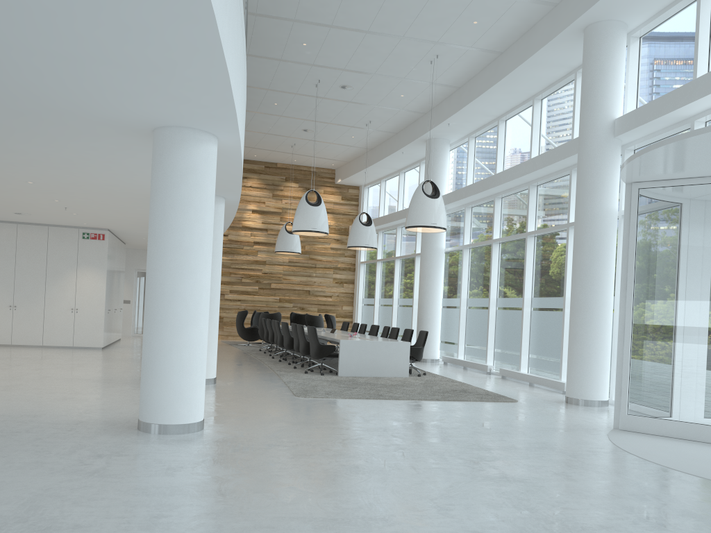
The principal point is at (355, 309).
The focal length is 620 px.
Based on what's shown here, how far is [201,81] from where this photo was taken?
489cm

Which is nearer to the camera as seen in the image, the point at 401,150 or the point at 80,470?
the point at 80,470

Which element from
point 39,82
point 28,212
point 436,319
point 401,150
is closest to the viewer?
point 39,82

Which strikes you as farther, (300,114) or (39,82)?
(300,114)

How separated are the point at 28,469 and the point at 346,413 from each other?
405 centimetres

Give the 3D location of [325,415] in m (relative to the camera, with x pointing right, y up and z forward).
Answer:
(-0.37, -1.34, 7.76)

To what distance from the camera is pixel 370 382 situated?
11.5 metres

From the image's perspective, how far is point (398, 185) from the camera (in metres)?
20.8

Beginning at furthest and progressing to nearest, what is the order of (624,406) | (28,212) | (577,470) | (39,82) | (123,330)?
1. (123,330)
2. (28,212)
3. (624,406)
4. (577,470)
5. (39,82)

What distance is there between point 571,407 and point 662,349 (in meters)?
2.31

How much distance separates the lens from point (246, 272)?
22852 mm

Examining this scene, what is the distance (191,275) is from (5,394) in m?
3.78

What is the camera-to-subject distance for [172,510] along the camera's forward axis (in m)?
3.96

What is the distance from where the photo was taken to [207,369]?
1004 centimetres

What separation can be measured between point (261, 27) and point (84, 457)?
9.48 metres

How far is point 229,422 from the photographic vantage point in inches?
274

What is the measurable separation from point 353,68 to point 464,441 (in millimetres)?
9879

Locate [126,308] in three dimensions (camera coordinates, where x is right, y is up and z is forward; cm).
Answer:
(-810, 2, 2174)

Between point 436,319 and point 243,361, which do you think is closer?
point 243,361

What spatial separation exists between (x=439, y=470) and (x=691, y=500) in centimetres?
197

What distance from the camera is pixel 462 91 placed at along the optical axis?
47.2 ft

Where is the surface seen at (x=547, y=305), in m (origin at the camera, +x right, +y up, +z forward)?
(3.93, 0.08, 12.61)

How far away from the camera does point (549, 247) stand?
12.6 meters
